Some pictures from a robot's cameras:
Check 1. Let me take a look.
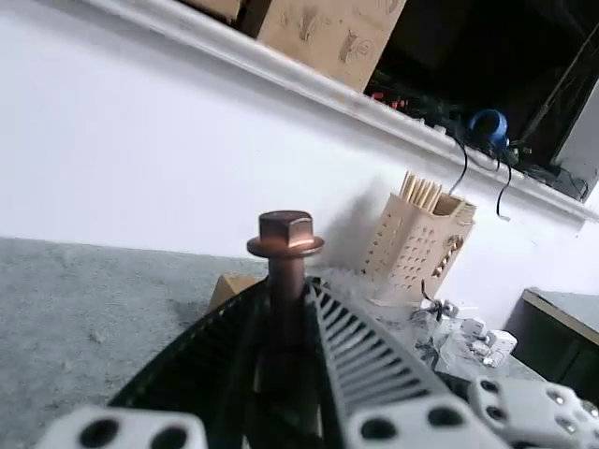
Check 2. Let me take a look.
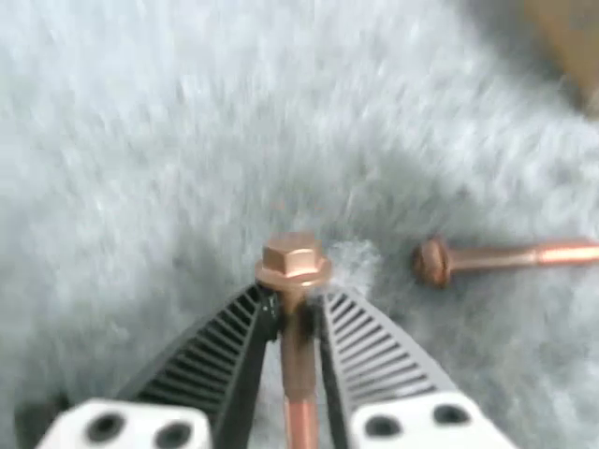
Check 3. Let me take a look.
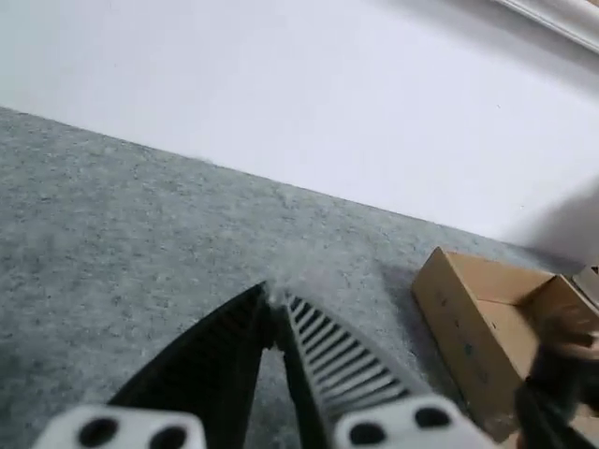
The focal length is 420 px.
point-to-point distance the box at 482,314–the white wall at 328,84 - 24.6 centimeters
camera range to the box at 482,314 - 29.5 centimeters
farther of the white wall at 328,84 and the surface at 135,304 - the white wall at 328,84
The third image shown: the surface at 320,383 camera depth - 8.8 centimeters
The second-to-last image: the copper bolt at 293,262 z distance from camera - 11.1 centimeters
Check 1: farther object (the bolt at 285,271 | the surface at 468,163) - the surface at 468,163
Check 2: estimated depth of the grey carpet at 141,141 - 18.8 centimeters
